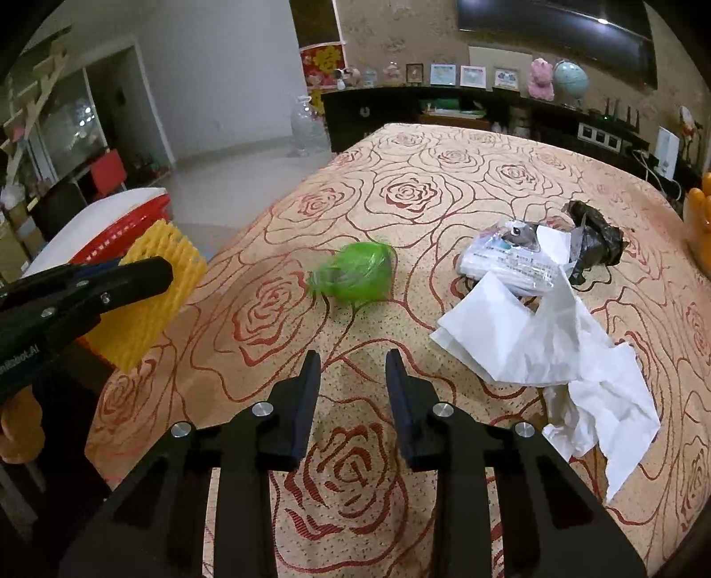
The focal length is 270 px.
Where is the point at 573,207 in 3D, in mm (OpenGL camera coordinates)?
(183, 71, -165)

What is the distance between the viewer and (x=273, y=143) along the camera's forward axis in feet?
6.785

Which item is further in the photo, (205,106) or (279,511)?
(205,106)

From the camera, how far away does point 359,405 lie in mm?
130

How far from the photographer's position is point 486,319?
0.141m

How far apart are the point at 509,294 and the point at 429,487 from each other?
119 millimetres

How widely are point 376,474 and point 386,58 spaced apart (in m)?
1.916

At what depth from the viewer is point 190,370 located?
0.156 meters

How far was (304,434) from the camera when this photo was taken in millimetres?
79

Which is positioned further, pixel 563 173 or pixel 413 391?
pixel 563 173

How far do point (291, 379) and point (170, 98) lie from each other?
143.13 inches

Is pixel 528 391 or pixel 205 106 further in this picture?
pixel 205 106

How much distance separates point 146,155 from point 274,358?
4.583 meters

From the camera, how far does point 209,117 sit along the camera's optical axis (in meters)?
2.092

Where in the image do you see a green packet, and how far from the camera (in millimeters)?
(355,273), 157 millimeters

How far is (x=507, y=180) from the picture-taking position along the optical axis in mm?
284

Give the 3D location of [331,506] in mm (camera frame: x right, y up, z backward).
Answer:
(-10, -95, -95)

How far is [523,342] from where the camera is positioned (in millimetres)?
125
